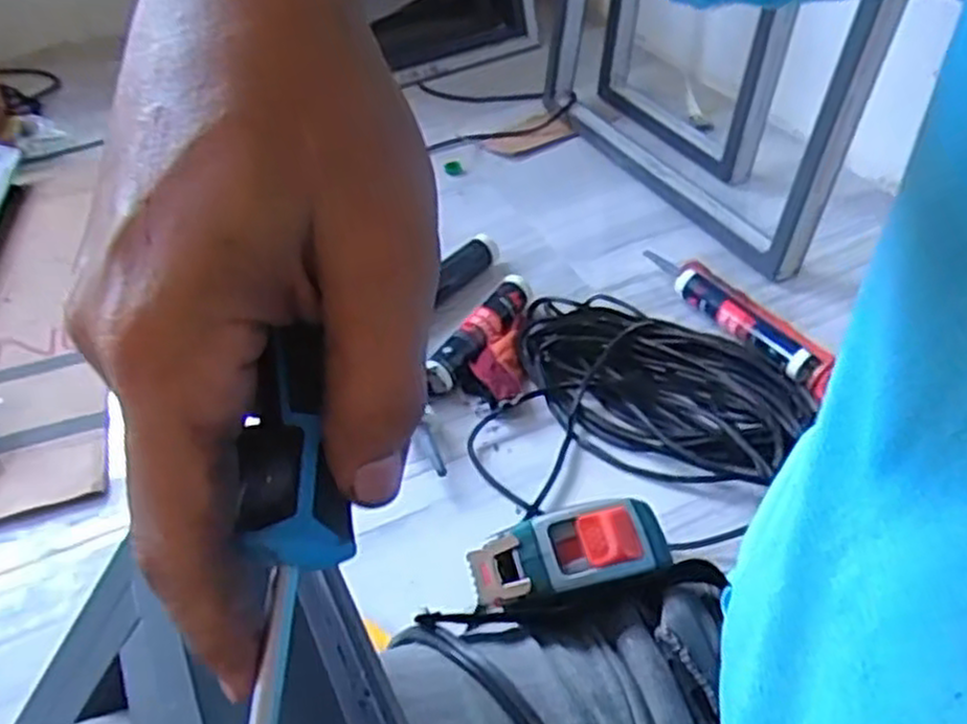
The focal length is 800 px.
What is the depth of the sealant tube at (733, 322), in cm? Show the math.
Endpoints: (648, 249), (828, 383)
True span ≈ 29.6 cm
Span in pixels = sqrt((828 - 648)^2 + (383 - 249)^2) = 224 px
Distance from the camera = focal length * true span / span in pixels = 800 * 29.6 / 224 = 105.7 cm
